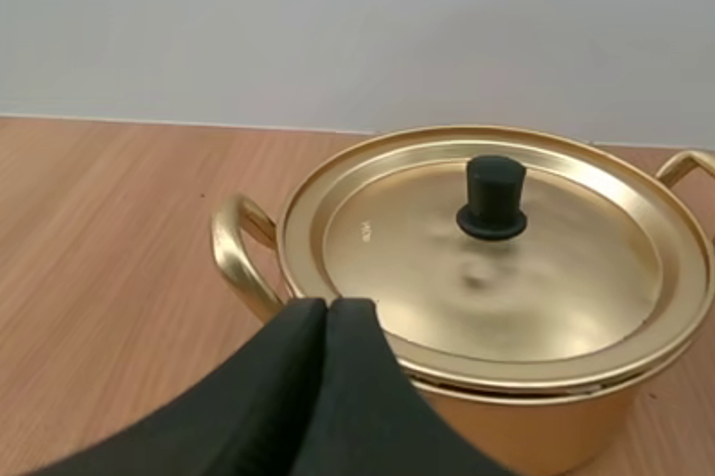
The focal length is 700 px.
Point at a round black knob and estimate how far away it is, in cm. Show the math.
Location: (491, 216)
Edge pixels: (491, 155), (491, 239)
Span in the image = 239 − 155 = 84 px
True span ≈ 3.2 cm
Depth = focal length × true span ÷ span in the image = 700 × 3.2 ÷ 84 = 26.7 cm
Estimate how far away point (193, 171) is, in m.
0.45
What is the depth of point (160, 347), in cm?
31.4
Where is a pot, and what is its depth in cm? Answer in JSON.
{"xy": [539, 272], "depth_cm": 25.2}
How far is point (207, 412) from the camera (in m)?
0.08
